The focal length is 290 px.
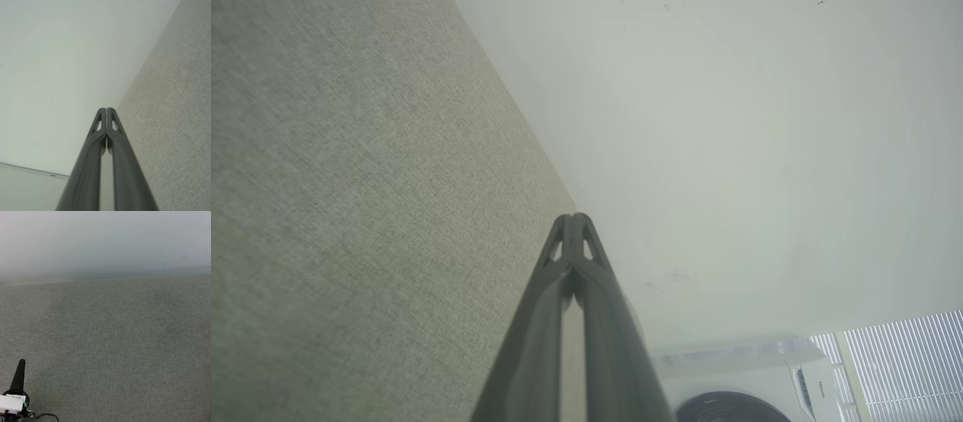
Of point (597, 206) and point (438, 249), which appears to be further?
point (597, 206)

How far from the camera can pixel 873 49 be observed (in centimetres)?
50.0

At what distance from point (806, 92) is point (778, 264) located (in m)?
0.488

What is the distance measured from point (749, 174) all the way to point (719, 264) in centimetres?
29.8

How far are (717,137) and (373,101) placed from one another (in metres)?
0.606

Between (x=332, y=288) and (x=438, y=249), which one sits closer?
(x=332, y=288)

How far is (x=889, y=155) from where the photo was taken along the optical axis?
0.593 metres

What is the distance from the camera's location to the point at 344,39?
167mm

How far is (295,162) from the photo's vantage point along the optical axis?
4.95 inches

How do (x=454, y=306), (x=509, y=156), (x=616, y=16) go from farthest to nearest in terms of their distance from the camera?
(x=616, y=16) > (x=509, y=156) > (x=454, y=306)

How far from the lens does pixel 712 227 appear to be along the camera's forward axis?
751 mm

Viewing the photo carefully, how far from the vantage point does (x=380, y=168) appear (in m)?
0.164

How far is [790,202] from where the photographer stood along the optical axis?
69.6cm

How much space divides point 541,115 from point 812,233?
74.9 cm

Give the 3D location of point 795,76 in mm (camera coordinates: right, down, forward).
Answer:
(399, -239, 536)

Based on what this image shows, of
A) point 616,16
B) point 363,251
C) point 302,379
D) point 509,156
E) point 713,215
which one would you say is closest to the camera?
point 302,379

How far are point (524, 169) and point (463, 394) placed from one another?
225 millimetres

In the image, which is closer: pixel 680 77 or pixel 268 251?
pixel 268 251

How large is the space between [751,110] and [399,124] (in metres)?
0.616

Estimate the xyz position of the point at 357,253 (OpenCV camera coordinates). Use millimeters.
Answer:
(-114, 26, 141)

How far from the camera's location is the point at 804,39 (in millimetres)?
499

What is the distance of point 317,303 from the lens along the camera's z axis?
120 mm

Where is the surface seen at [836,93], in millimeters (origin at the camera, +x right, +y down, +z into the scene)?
(492, -214, 549)
